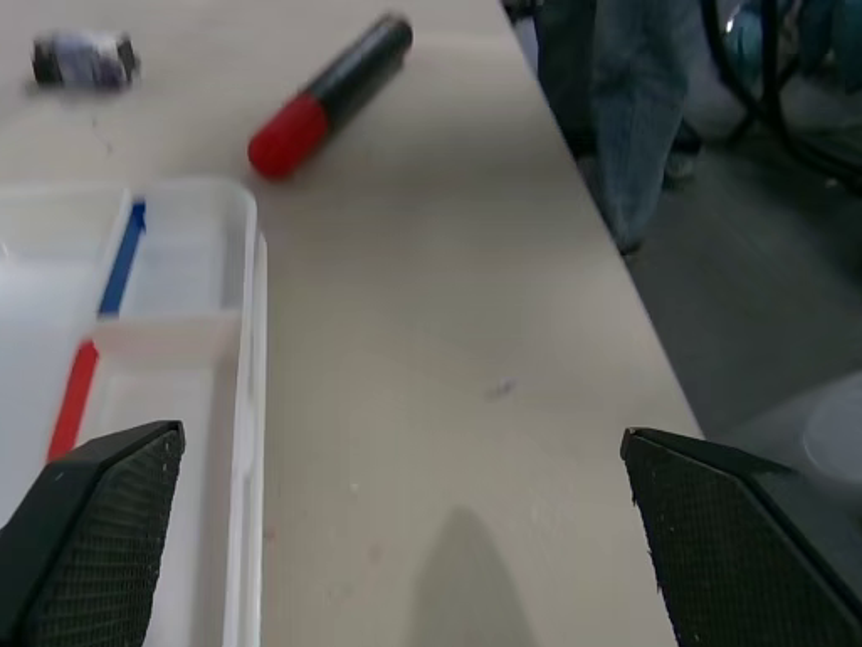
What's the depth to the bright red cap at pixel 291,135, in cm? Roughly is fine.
23cm
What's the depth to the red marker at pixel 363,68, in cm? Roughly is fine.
27cm
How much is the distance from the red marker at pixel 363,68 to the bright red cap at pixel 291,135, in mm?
60mm
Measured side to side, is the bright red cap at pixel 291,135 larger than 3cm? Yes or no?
no
